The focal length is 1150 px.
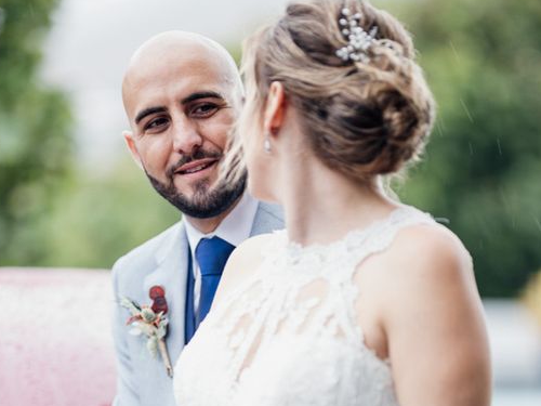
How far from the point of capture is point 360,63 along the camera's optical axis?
2032 millimetres

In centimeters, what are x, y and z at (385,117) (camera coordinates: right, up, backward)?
(20, 15, -201)

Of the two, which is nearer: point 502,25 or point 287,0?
point 287,0

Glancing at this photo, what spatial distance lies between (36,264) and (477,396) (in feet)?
26.5

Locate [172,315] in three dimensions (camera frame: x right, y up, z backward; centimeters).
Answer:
(-25, -29, -296)

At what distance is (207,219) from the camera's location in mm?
2987

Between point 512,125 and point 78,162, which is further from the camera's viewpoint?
point 512,125

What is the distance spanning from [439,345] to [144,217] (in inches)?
1155

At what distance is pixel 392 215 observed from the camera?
2.08 metres

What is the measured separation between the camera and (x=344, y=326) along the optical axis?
6.59 feet

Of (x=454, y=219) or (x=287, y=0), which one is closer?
(x=287, y=0)

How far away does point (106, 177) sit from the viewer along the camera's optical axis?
35.0m

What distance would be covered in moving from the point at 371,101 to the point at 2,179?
7.30 metres

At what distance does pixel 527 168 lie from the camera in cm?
2951

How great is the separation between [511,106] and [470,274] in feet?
94.0

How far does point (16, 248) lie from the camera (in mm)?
9216

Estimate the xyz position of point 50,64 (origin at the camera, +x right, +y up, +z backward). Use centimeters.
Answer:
(-180, 113, -943)

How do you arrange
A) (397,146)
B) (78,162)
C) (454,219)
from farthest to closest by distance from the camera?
(454,219), (78,162), (397,146)

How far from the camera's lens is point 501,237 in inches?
1156

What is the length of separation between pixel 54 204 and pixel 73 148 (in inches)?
20.7

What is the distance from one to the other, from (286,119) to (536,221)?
1051 inches

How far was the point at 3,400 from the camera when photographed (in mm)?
2816

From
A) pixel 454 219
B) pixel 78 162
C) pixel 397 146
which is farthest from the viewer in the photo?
pixel 454 219
